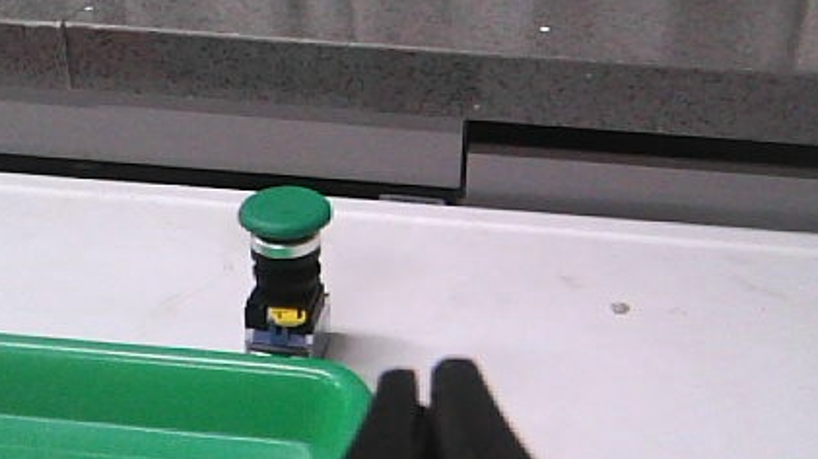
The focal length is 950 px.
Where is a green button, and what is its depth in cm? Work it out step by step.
Pixel: (284, 212)
Endpoints: (239, 212), (331, 212)
Apparent size = 331 - 239 = 92 px
Real size ~ 3.7 cm
Distance = focal length * real size / apparent size = 950 * 3.7 / 92 = 38.2 cm
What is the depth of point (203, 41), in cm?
52.5
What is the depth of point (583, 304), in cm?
47.3
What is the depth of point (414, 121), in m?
0.545
